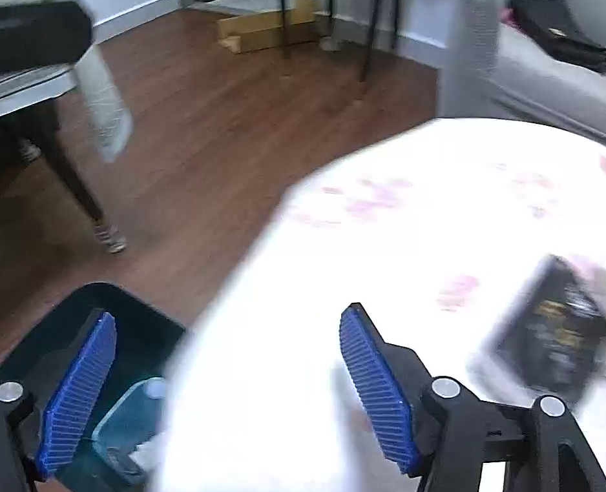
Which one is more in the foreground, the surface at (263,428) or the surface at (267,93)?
surface at (263,428)
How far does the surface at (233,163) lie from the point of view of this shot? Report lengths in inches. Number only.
40.1
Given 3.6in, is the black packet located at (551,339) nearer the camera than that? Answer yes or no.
no
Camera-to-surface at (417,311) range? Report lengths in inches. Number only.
6.8
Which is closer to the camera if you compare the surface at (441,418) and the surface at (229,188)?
surface at (441,418)
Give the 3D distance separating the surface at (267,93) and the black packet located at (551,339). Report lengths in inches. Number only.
49.7
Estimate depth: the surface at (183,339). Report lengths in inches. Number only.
17.1
